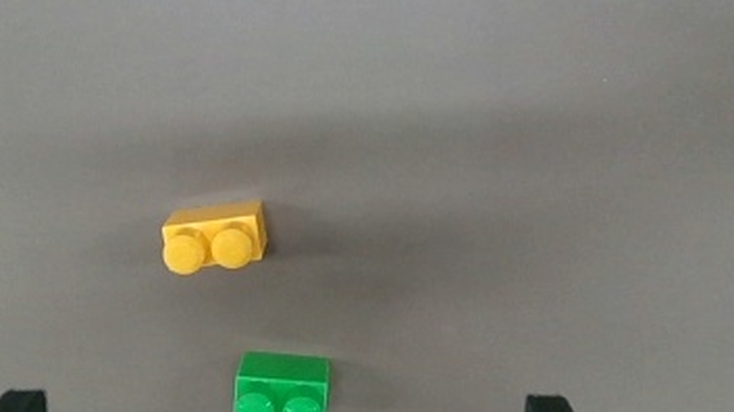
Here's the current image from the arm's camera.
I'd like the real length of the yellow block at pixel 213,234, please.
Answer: around 2.5 inches
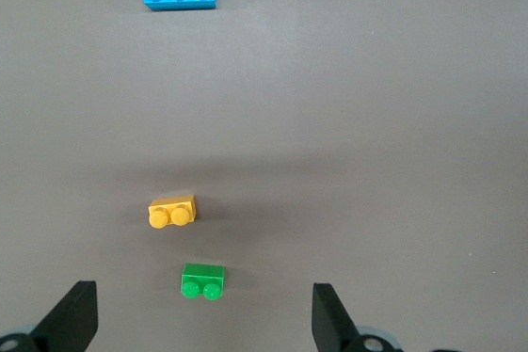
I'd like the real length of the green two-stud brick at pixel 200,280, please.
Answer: around 2.4 inches
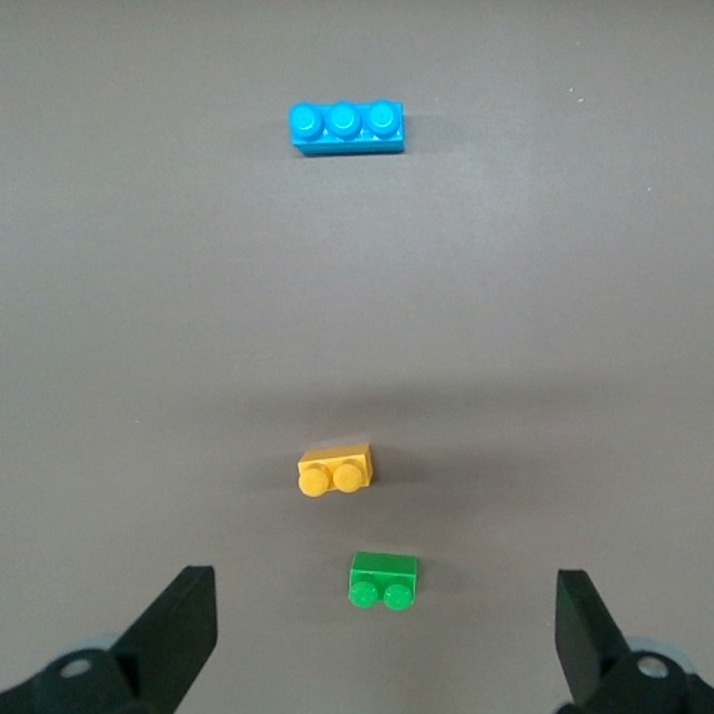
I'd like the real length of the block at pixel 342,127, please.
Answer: around 3.7 inches
